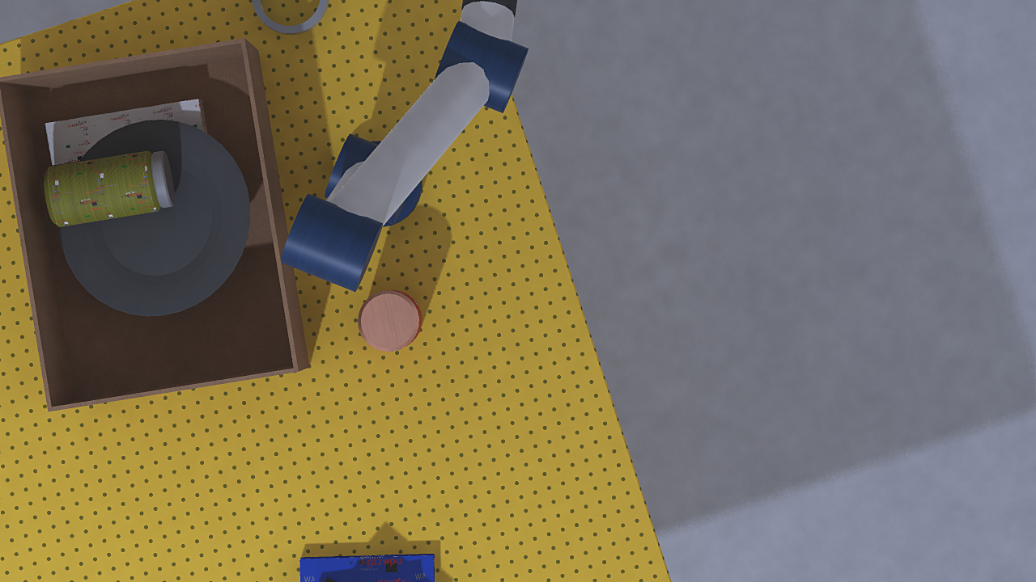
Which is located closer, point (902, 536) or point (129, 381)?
point (129, 381)

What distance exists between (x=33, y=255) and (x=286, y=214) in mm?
323

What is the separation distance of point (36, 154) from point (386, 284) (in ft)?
1.523

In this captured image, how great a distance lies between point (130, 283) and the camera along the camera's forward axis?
3271 millimetres

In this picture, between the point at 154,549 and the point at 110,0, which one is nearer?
the point at 154,549

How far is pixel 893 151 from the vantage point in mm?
4283

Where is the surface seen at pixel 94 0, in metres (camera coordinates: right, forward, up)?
(-0.677, 4.282, 0.465)

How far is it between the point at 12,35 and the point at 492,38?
1.423 meters

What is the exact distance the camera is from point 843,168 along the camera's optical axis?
14.054ft

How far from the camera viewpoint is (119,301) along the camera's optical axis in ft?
10.712

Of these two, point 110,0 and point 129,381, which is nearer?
point 129,381

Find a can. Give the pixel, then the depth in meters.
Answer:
[389,320], 3.228 meters

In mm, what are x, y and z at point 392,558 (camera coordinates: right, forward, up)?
(-156, 3316, -331)

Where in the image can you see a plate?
(167, 239)

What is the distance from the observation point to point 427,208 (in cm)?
333.7

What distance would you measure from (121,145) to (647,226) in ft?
3.979

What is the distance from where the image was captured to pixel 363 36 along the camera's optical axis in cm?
333.6

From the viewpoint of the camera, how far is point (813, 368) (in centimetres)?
428.5

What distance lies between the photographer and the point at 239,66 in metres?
3.333
